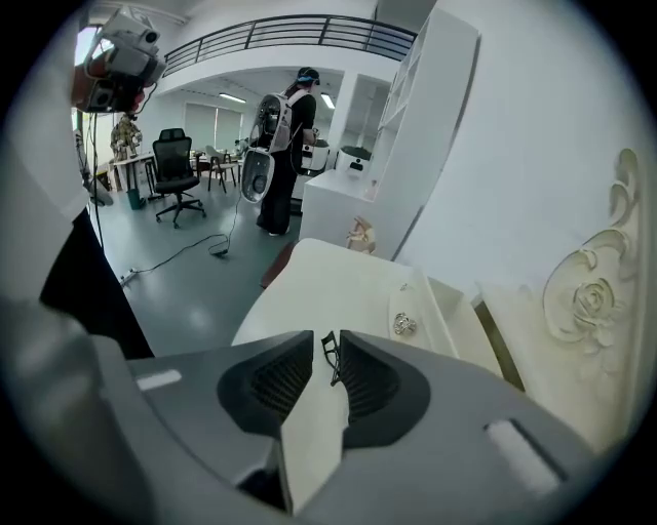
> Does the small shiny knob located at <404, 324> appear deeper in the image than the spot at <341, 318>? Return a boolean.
False
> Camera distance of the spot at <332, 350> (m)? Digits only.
0.157
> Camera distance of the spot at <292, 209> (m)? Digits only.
1.978
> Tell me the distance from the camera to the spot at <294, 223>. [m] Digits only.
1.887
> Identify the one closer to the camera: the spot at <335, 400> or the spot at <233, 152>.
spot at <335, 400>
